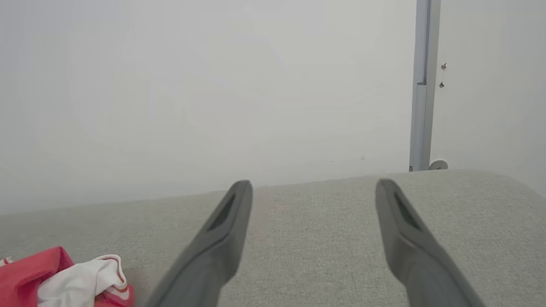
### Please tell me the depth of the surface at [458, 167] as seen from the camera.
It's 70.2 cm away.

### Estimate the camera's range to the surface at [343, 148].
Approximately 63.4 cm.

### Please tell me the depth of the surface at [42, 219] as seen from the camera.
52.4 cm.

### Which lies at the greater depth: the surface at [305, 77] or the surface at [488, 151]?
The surface at [488, 151] is deeper.

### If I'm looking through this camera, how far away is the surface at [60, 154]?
Looks like 65.3 cm.

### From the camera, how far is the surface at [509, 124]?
That's 65.5 cm.

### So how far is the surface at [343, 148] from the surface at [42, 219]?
roughly 53.6 cm

